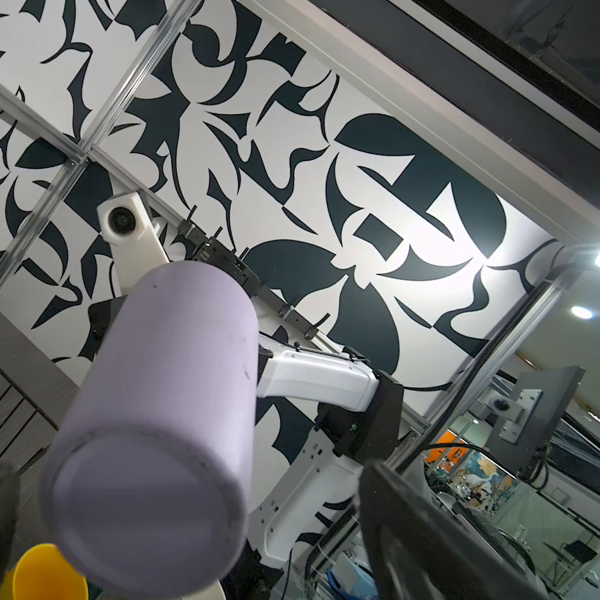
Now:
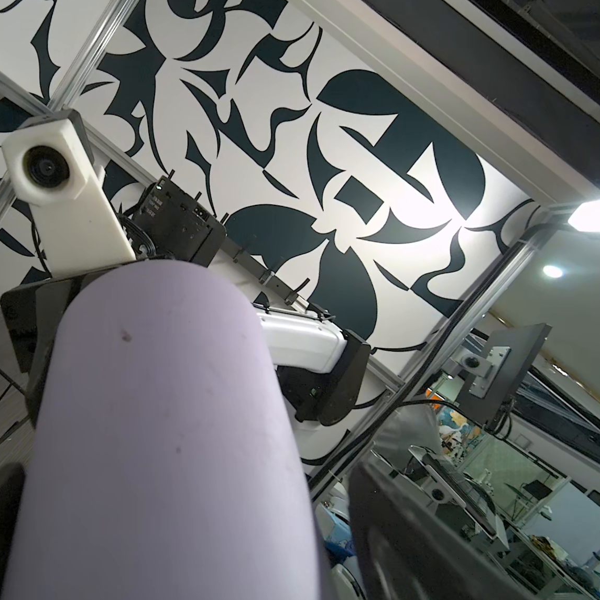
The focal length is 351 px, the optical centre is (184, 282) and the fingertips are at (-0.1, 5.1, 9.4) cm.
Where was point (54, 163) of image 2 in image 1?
[126, 218]
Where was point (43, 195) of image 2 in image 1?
[118, 238]
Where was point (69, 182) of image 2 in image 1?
[135, 229]
